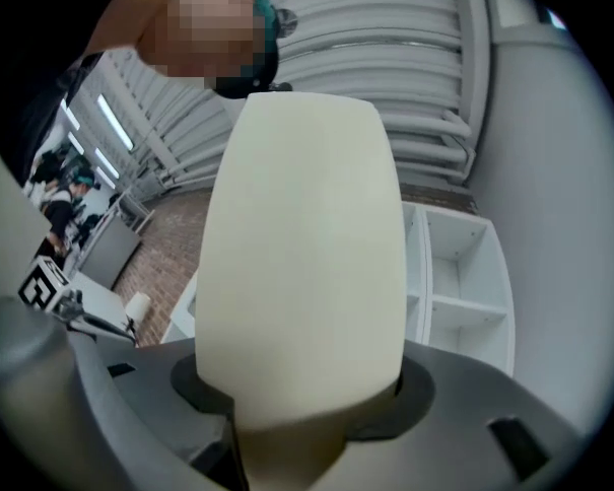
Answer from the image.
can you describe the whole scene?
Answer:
a large pale, smooth panel-like piece fills the center of a wide fisheye view, with grey gripper parts along the bottom. behind it are white cubby shelves, white pipes along the wall and a brick-patterned floor. someone with a blurred-out face leans in at the top, and other people are at work tables under strip lights on the left.
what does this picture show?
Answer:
a fisheye view from a gripper with a big smooth cream-colored piece in the middle, in a room with white cubby shelves and people working off to the left.
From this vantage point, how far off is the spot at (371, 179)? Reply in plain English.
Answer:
The camera is 6.2cm from the spot at (371, 179).
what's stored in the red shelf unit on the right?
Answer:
the shelf unit is white, not red
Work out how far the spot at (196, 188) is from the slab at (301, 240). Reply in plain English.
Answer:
My estimate is 276.6cm.
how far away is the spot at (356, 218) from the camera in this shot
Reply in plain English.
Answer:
The spot at (356, 218) sits about 5.9cm away.
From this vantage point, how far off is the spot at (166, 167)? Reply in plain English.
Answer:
About 200.5cm.
